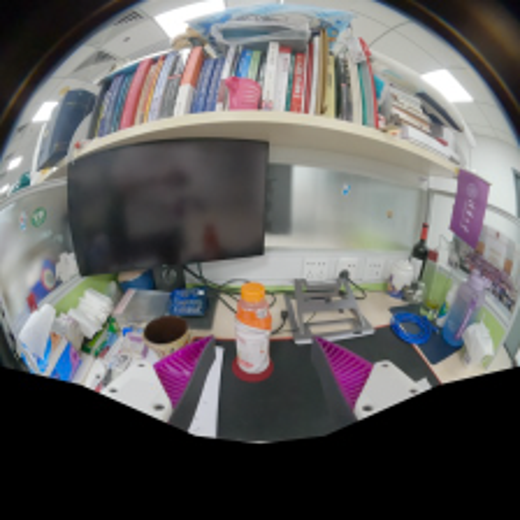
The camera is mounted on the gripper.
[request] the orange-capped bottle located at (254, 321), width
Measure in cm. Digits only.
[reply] 5.5
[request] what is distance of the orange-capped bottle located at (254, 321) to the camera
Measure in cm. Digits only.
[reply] 31.7
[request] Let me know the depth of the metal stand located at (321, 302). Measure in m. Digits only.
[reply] 0.545
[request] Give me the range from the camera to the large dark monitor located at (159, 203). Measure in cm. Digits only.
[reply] 42.9
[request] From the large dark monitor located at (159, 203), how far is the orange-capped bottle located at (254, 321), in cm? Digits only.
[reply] 34.9
